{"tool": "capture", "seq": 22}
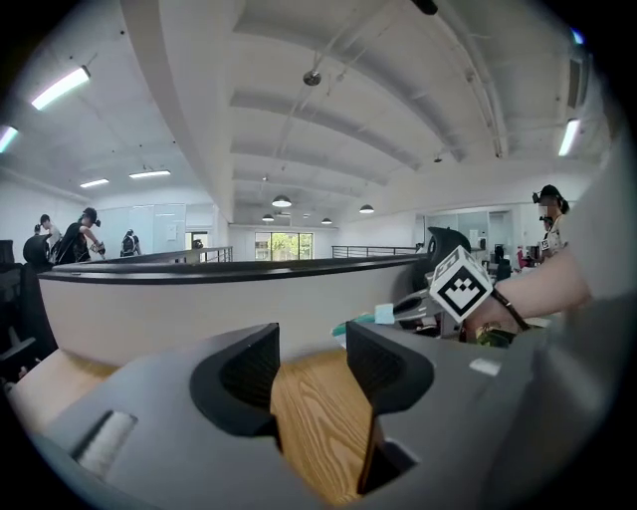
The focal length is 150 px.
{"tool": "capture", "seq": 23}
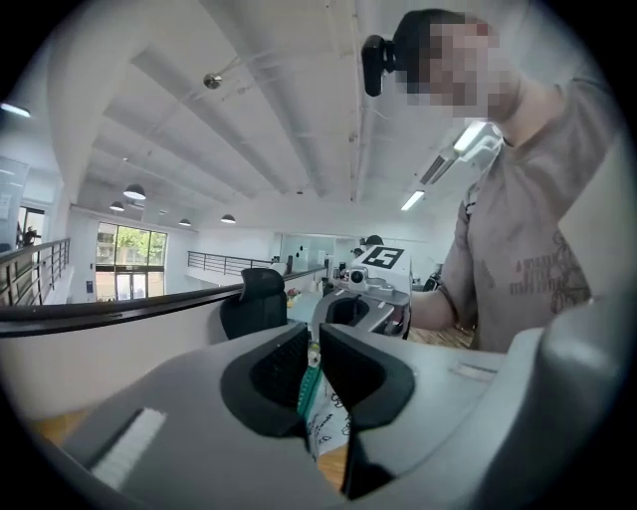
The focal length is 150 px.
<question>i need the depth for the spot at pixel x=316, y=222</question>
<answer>Depth: 5.65 meters.</answer>
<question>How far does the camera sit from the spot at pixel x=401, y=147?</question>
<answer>I'd say 2.44 meters.</answer>
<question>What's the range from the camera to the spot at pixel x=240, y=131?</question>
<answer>2.58 meters from the camera.</answer>
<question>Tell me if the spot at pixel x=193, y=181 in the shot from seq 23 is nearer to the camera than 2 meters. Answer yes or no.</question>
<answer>No.</answer>
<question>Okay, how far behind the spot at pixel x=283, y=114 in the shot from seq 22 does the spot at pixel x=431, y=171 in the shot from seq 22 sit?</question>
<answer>The gap is 1.57 meters.</answer>
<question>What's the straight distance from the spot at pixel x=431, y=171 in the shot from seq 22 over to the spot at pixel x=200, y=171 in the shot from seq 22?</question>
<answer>Roughly 6.34 meters in a straight line.</answer>
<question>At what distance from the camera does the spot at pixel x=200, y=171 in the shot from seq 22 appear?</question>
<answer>Estimated at 1.80 meters.</answer>
